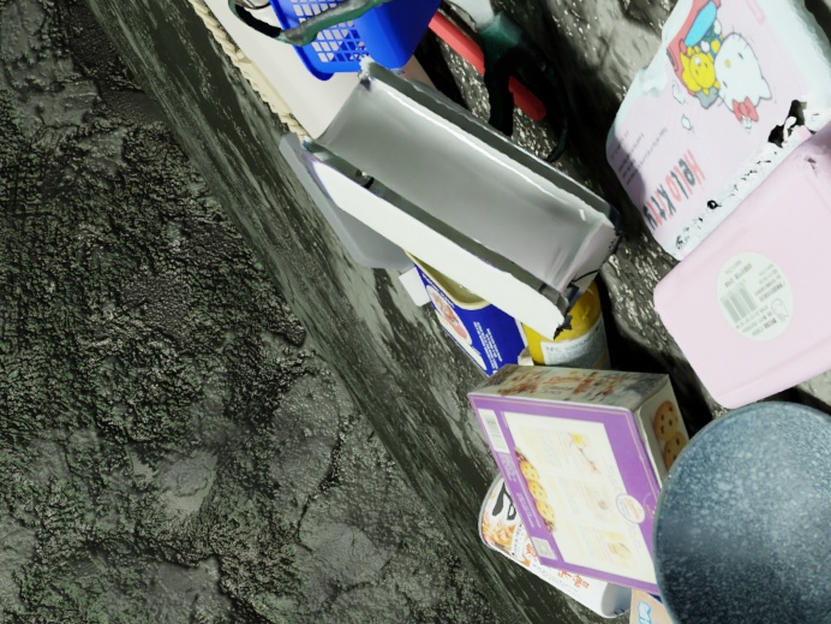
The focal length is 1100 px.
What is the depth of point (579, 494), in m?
0.681
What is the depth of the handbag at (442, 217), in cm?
58.3
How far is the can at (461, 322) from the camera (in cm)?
86.8
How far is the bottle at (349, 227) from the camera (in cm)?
92.1
